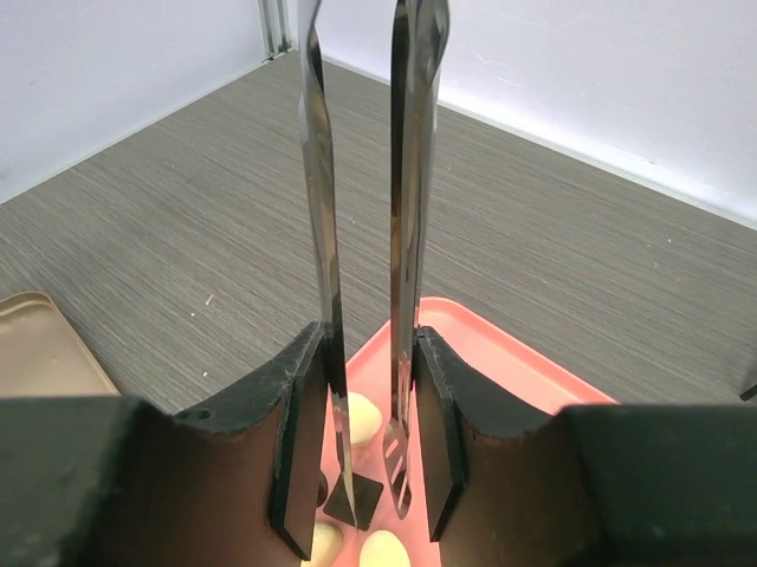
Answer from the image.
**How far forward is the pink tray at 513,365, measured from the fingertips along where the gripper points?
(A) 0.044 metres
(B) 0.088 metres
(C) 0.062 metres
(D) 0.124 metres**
(B) 0.088 metres

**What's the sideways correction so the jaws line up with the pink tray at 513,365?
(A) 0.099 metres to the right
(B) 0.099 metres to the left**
(A) 0.099 metres to the right

